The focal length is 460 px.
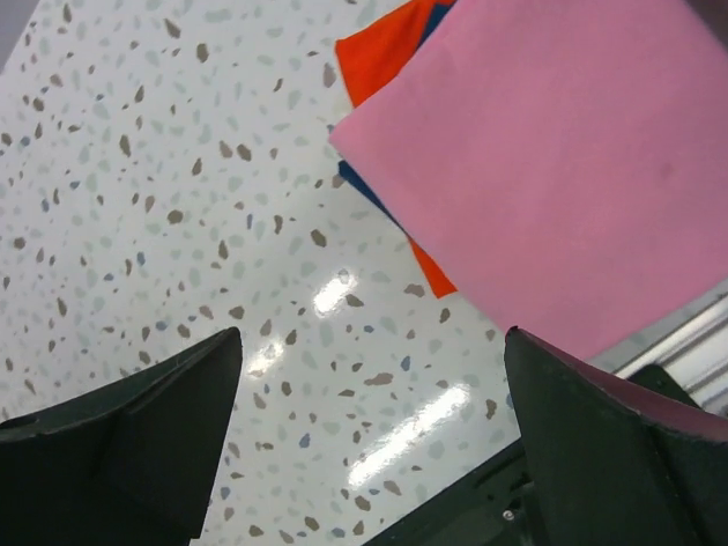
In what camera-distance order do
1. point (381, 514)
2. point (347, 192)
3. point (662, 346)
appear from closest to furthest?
1. point (662, 346)
2. point (347, 192)
3. point (381, 514)

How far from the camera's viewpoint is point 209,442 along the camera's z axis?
0.120 metres

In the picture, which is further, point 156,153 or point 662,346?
point 156,153

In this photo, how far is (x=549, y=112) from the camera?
10.54 inches

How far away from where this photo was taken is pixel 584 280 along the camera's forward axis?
0.282 metres

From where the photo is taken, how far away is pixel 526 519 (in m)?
0.289

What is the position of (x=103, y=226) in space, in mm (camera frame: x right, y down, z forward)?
(-309, -55, 543)

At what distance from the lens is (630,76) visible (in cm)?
25.1

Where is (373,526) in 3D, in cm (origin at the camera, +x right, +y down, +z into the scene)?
(1.1, 27.0, 47.6)

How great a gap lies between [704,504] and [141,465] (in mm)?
91

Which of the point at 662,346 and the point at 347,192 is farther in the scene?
the point at 347,192

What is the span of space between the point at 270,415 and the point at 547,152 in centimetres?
38.8

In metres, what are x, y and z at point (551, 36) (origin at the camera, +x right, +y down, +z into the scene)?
(0.109, -0.137, 0.260)

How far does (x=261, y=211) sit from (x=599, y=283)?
32.5 centimetres

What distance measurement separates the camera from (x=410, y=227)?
1.015 feet

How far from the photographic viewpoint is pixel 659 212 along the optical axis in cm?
26.2

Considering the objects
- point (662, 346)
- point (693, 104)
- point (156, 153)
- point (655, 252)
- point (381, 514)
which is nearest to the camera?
point (693, 104)

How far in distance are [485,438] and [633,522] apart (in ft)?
1.236

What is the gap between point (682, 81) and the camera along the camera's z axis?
9.63 inches

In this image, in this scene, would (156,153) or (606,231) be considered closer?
(606,231)

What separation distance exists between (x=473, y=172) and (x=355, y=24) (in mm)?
222

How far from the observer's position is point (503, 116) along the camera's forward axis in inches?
10.87

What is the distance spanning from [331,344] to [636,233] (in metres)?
0.295
